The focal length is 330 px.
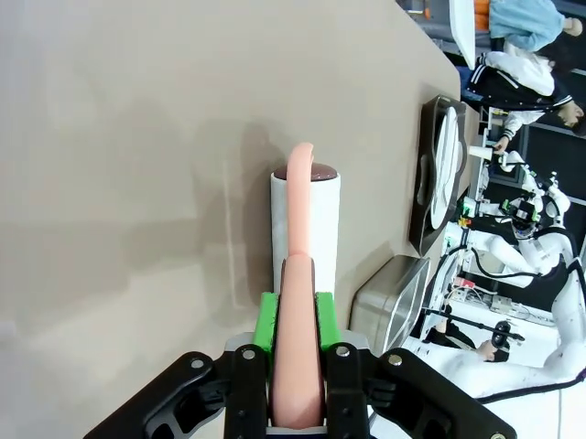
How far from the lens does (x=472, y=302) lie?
4118mm

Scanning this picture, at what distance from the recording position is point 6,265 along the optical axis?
95mm

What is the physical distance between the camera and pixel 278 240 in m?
0.214

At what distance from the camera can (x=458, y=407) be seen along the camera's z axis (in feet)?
0.251

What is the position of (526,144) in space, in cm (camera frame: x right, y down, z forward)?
(314.7, -106.9, 359.8)

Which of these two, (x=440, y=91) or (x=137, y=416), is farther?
(x=440, y=91)

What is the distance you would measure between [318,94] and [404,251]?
39.1 cm

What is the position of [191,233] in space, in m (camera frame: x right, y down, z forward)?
(-0.054, 0.005, 0.174)

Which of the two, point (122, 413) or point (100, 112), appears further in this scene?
point (100, 112)

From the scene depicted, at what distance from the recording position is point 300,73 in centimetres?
21.9

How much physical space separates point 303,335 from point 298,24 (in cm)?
20.1

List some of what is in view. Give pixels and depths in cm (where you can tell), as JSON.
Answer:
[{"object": "lint roller", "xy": [307, 215], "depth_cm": 16.5}, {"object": "tan table", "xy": [138, 137], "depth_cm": 13.5}, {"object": "dark tray", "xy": [423, 196], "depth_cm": 53.7}, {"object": "white plate", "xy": [448, 160]}, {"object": "steel pan", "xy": [389, 306], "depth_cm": 36.1}]

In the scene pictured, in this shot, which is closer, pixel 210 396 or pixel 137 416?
pixel 137 416

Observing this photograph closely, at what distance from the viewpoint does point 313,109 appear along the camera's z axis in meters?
0.242

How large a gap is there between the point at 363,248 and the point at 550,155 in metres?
4.484

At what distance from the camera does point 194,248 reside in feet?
0.583

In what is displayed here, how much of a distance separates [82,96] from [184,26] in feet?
0.203

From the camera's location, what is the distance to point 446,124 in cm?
55.7
